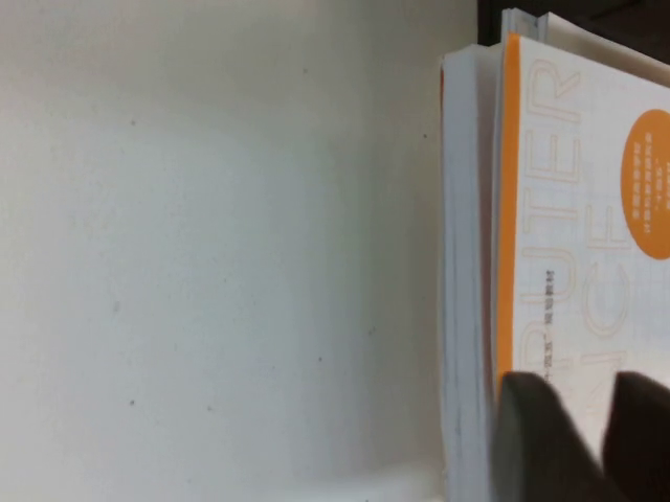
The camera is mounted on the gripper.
- viewer distance to the spot at pixel x=418, y=298: 10.6 inches
- depth to the spot at pixel x=300, y=46: 9.6 inches
- the spot at pixel x=104, y=75 distance to camera: 7.8 inches
- closer to camera (the spot at pixel x=425, y=118 vs the spot at pixel x=522, y=463): the spot at pixel x=522, y=463
- distance camera to the spot at pixel x=284, y=73: 9.4 inches
